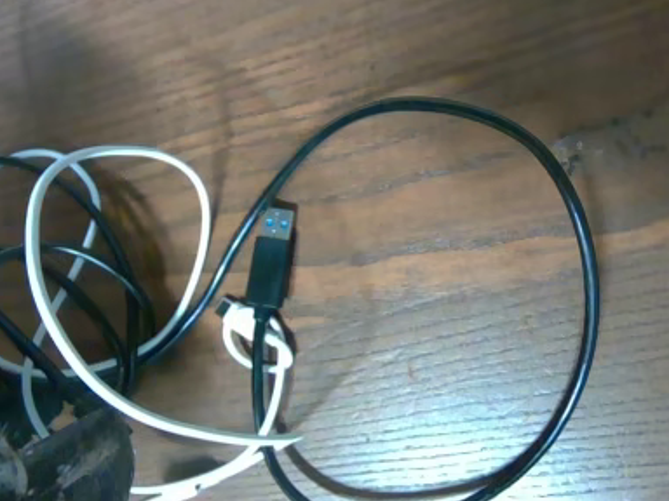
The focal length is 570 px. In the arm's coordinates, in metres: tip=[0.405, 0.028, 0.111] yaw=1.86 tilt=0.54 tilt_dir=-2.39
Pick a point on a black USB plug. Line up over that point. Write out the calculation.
Black USB plug: at (270, 270)
Going straight down, the gripper lands at: (486, 367)
Error right in the image ≈ -0.084 m
Error up in the image ≈ 0.036 m
Image right, in the arm's axes = (cos(yaw), sin(yaw)) = (cos(1.86), sin(1.86)) = (-0.285, 0.958)
Image up, in the arm's axes = (-sin(yaw), cos(yaw)) = (-0.958, -0.285)
Move = error right · image right + error up · image up = -0.084 · (-0.285, 0.958) + 0.036 · (-0.958, -0.285) = (-0.011, -0.091) m
New position = tip + move = (0.405, 0.028) + (-0.011, -0.091) = (0.394, -0.063) m
Distance to move = √((-0.011)² + (-0.091)²) = 0.092 m
Lined up to begin with (within 0.02 m)? 0.092 ≥ 0.02, so no
